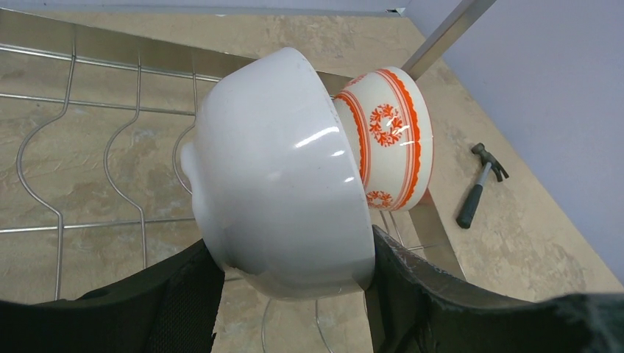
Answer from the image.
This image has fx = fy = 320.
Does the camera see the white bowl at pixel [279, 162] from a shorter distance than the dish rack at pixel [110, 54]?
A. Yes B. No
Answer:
A
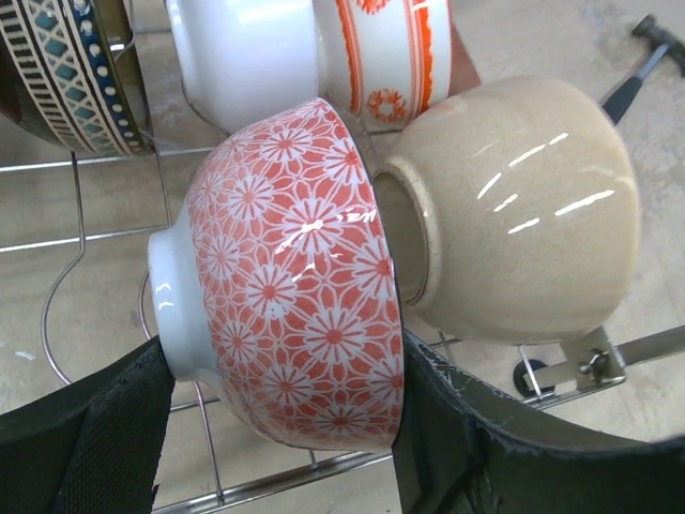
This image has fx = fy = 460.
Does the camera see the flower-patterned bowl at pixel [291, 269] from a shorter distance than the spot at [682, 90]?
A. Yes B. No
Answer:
A
